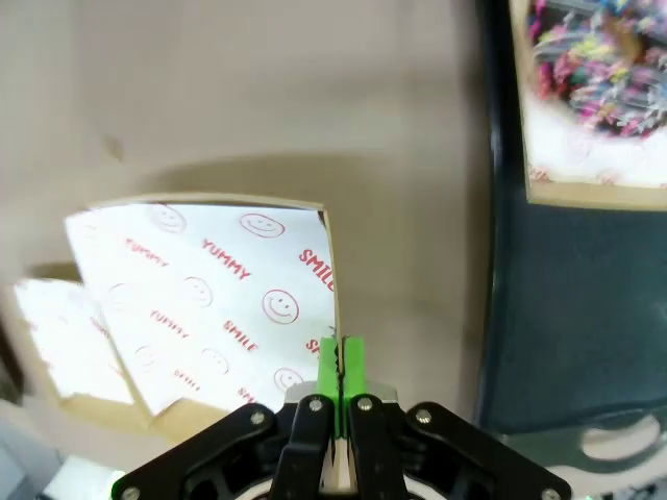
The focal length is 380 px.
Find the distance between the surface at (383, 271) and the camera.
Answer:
about 0.220 m
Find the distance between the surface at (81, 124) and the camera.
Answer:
about 0.213 m
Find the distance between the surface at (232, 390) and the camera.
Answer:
about 0.193 m
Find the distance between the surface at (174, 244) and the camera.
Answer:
about 0.154 m
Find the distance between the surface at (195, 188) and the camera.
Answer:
about 0.219 m
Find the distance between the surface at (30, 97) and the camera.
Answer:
about 0.210 m
